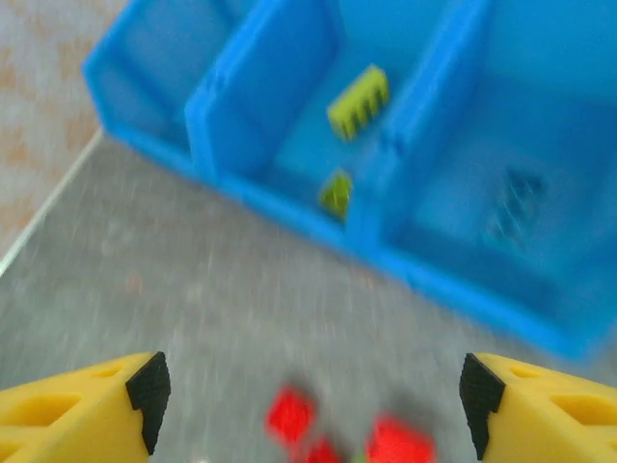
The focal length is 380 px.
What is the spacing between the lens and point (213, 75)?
0.299 m

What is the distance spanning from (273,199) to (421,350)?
0.561ft

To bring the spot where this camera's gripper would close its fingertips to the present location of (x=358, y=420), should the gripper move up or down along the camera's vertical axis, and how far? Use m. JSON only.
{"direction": "down", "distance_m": 0.115}

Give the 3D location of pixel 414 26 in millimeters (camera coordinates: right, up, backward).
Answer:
(96, 191, -354)

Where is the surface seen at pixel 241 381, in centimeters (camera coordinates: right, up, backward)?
(-6.2, -13.4, -32.8)

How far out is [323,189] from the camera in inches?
14.38

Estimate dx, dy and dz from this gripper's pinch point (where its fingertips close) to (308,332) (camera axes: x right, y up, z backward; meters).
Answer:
(-0.004, -0.055, -0.234)

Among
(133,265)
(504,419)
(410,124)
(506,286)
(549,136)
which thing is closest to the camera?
(504,419)

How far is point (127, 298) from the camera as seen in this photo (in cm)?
38.7

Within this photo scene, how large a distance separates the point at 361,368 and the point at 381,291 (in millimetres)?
65

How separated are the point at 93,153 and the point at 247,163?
24.1cm

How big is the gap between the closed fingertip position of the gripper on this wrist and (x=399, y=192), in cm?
19.2

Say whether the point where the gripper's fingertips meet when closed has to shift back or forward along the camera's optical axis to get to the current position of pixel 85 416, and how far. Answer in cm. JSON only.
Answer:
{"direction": "back", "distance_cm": 3.1}

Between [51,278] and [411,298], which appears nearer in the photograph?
[411,298]

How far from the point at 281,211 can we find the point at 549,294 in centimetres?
21.8

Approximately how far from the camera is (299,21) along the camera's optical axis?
0.338 meters

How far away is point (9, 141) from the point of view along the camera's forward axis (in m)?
0.466

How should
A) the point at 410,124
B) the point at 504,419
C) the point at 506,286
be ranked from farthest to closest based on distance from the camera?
the point at 506,286 → the point at 410,124 → the point at 504,419

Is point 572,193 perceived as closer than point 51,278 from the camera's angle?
Yes

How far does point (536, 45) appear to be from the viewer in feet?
1.005

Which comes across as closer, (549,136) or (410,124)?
(410,124)

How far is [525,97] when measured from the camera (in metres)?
0.341

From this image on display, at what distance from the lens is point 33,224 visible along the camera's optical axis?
0.459m

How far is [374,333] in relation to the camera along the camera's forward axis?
1.026 ft

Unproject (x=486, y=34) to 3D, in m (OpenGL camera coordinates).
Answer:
(0.140, 0.156, -0.300)

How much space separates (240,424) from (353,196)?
218 millimetres

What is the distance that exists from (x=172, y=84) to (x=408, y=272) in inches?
13.50
